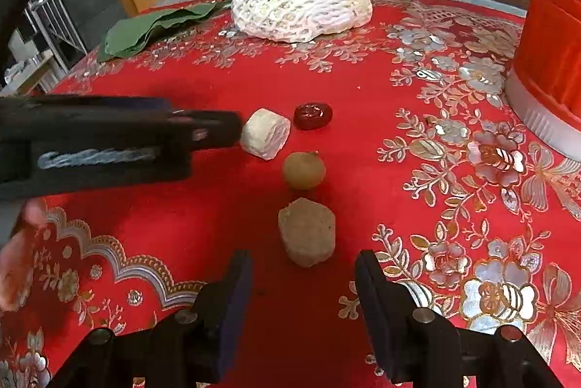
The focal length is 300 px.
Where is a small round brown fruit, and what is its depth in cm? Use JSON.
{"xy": [302, 169], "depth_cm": 17.4}
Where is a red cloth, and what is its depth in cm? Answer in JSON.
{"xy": [497, 231], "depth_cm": 15.0}
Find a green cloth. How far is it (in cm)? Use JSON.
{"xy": [126, 37], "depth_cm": 39.6}
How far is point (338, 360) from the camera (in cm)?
12.6
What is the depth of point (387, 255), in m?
0.155
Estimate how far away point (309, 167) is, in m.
0.174
